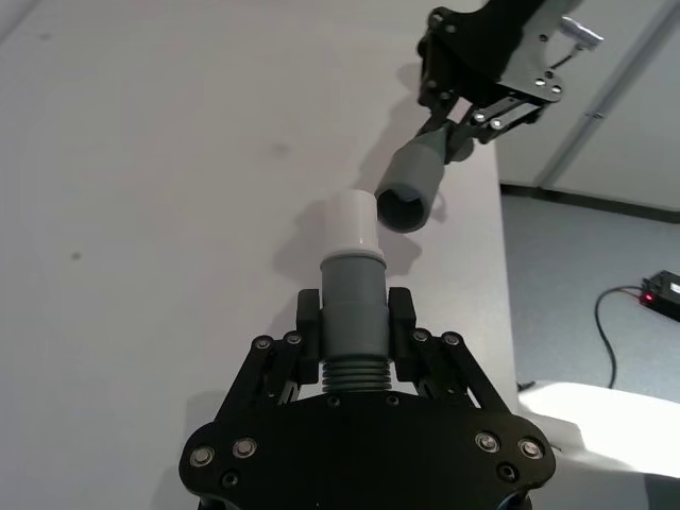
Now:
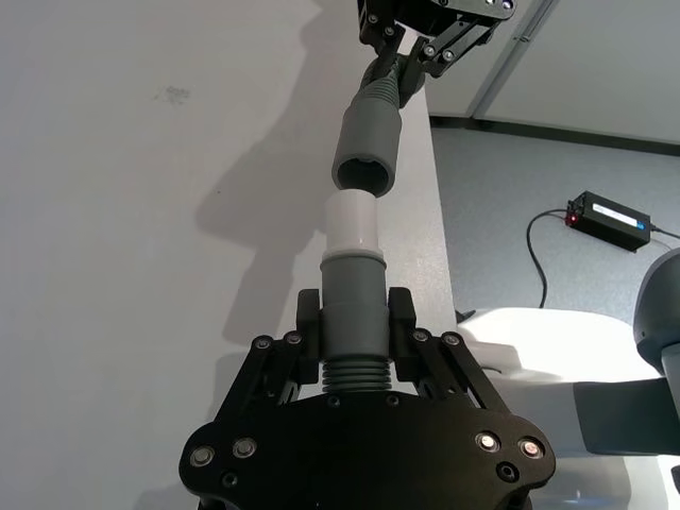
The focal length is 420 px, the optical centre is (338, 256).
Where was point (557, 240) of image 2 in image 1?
[629, 319]
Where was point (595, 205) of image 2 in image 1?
[673, 285]
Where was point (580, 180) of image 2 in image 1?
[656, 258]
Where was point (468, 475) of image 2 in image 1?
on the gripper
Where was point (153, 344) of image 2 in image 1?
hidden
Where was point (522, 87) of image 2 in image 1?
[594, 161]
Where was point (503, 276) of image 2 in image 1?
[567, 350]
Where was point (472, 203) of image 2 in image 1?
[537, 272]
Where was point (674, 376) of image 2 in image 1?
out of view
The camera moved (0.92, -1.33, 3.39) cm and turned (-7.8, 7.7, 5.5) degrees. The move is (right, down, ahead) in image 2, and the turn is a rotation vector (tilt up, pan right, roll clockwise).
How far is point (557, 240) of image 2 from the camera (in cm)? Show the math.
Match in image 1: (629, 319)
Lens distortion: small
Without the rotation = (629, 319) rotated by (7.8, -7.7, -5.5) degrees = (552, 236)
Shift in x = 552 − 557 = -5 px, too small to triangulate
Estimated depth ≈ 120.7 cm
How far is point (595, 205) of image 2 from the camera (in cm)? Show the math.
Match in image 1: (673, 285)
Lens distortion: small
Without the rotation = (673, 285) rotated by (7.8, -7.7, -5.5) degrees = (589, 201)
Shift in x = 589 − 595 = -6 px, too small to triangulate
Estimated depth ≈ 122.5 cm
